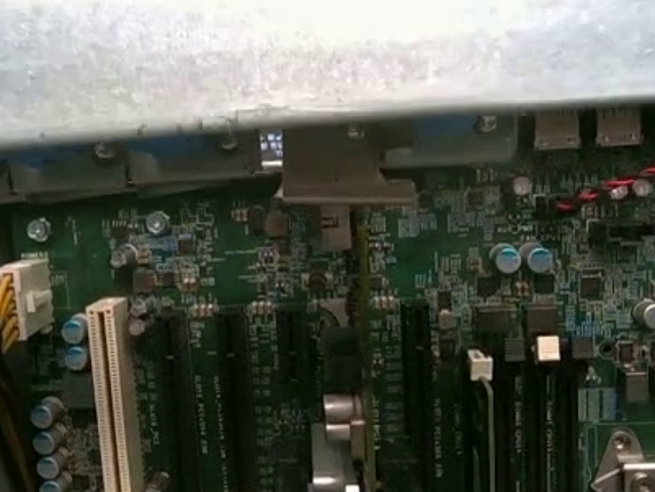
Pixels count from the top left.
Input: Quick check: how far is the spot at pixel 177,321 from the spot at pixel 144,250 (cm)?
Output: 2.7 cm.
Input: Quick check: how far is the spot at pixel 221,54 from the spot at pixel 124,394?
1: 30.9 cm
2: 17.6 cm
3: 10.0 cm
4: 54.2 cm
Output: 2
Input: Quick check: how far is the spot at pixel 306,22 from the spot at pixel 154,71?
1: 3.1 cm
2: 1.5 cm
Output: 2
Input: i need the depth for the spot at pixel 221,54
1: 3.4 cm
2: 1.9 cm
3: 6.1 cm
4: 10.9 cm
Output: 3
Input: Let me know the depth of the spot at pixel 144,250.
1: 21.6 cm
2: 11.6 cm
Output: 1
Input: distance from camera to the spot at pixel 306,22?
1: 6.0 cm
2: 3.8 cm
Output: 1
Input: Which one is farther, camera-wise: the spot at pixel 154,71 or the spot at pixel 623,427?
1: the spot at pixel 623,427
2: the spot at pixel 154,71
Output: 1
